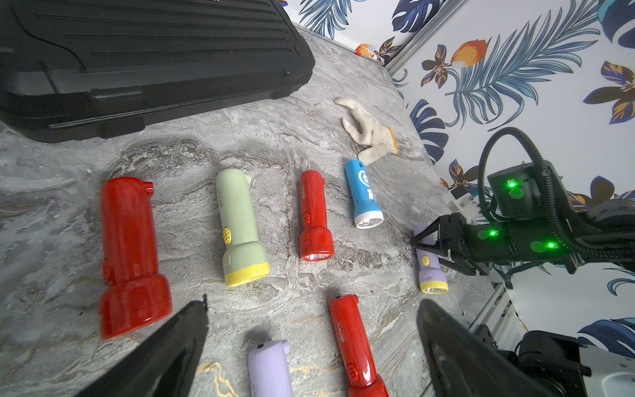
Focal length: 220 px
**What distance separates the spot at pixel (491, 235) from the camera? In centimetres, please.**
Around 33.7cm

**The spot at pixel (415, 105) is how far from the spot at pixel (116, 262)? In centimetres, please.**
Around 87.4cm

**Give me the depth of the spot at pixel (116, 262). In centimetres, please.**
Around 17.7cm

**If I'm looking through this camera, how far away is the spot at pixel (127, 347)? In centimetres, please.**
Around 18.5cm

